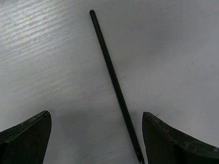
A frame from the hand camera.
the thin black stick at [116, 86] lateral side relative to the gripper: Right.
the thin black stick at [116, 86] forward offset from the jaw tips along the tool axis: 2.8cm.
